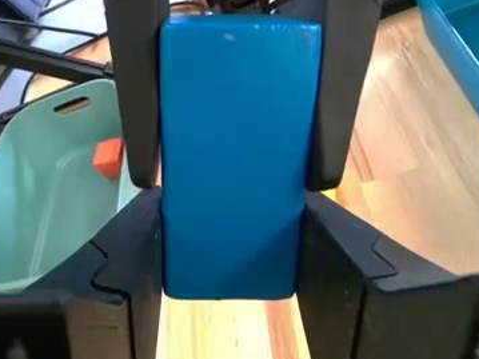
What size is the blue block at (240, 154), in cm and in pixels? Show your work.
Physical span: about 5.9 cm
Edges: (240, 15), (240, 298)
Span in pixels = 298 - 15 = 283 px
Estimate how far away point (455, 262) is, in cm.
27.1
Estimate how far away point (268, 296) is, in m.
0.093
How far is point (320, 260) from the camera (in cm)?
7.7
